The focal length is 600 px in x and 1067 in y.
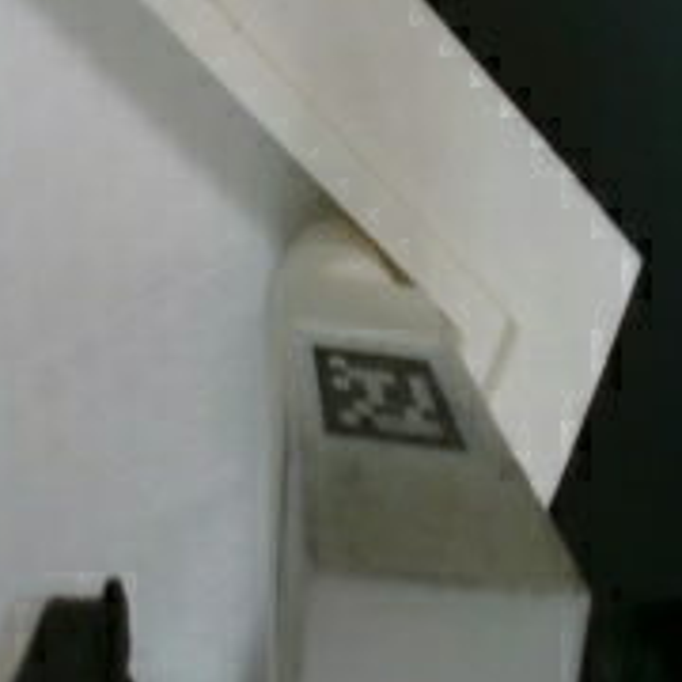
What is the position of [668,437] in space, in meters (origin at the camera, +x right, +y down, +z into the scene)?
(0.091, 0.015, 0.170)

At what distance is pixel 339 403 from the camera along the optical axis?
84 millimetres

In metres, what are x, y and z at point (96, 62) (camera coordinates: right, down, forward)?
(-0.054, -0.035, 0.131)

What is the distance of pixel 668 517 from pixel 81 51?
0.169 m

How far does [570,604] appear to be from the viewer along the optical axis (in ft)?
0.202

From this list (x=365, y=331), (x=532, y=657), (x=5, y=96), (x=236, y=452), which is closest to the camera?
(x=532, y=657)

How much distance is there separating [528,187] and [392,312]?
0.109 feet

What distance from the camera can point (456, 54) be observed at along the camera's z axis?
115mm

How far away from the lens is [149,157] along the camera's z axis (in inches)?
5.34

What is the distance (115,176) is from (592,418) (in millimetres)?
128

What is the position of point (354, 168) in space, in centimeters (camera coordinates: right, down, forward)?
(0.3, -1.9, 11.6)

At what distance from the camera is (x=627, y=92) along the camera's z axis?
0.150 metres

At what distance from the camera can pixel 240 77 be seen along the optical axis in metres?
0.110

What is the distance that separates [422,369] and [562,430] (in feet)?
0.172

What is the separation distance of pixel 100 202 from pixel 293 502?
3.39 inches

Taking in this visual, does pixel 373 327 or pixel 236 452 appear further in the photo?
pixel 236 452

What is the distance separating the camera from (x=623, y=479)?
170 mm

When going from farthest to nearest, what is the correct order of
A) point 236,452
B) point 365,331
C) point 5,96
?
point 236,452 → point 5,96 → point 365,331

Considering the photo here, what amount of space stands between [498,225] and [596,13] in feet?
0.159

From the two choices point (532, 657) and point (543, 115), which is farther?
point (543, 115)

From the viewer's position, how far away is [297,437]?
7.6 centimetres

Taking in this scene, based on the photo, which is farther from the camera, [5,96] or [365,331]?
[5,96]

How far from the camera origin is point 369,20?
0.112 metres
